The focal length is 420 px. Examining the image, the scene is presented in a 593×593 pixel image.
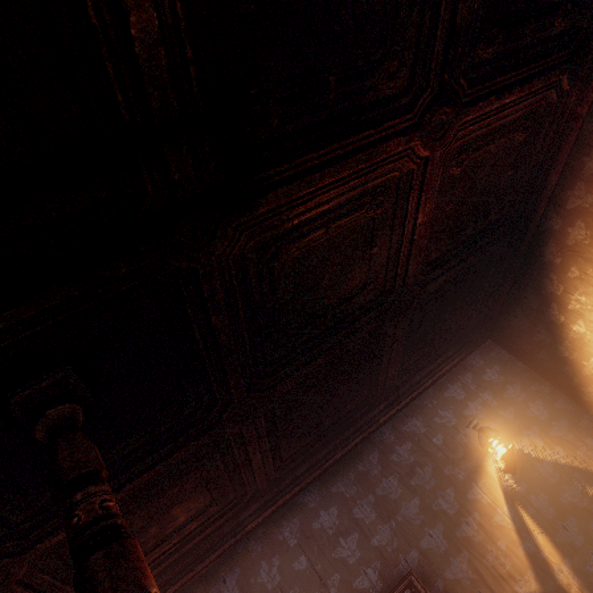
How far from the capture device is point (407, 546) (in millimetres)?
4758

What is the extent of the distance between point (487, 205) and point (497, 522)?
3469 millimetres

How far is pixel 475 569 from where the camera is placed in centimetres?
458

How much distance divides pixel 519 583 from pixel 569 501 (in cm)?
113

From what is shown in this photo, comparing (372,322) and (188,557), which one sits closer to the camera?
(372,322)

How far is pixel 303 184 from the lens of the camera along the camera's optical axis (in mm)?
2478

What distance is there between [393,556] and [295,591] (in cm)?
107

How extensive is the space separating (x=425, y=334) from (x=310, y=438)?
73.1 inches

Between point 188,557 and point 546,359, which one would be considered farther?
point 546,359

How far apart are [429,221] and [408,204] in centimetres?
47

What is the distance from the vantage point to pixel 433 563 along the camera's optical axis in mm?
4642

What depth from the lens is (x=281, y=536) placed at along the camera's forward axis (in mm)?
4874

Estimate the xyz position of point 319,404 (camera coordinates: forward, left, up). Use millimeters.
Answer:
(4517, -244, -1101)

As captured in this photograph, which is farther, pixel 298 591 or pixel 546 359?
pixel 546 359

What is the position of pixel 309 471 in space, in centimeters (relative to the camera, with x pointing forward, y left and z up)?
(526, -15, -207)

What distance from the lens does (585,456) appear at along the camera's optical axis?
5.28m

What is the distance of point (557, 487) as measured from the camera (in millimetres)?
5061

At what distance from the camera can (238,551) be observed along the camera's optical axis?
4807 millimetres

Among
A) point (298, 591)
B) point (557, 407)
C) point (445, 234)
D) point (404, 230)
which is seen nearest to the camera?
point (404, 230)

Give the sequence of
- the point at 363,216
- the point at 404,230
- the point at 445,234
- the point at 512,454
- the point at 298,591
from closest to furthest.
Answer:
1. the point at 363,216
2. the point at 404,230
3. the point at 445,234
4. the point at 298,591
5. the point at 512,454

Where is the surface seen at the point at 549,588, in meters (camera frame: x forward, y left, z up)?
(4.45, -2.54, -2.89)

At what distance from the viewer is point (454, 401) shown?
230 inches

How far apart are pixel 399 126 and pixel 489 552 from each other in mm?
4502
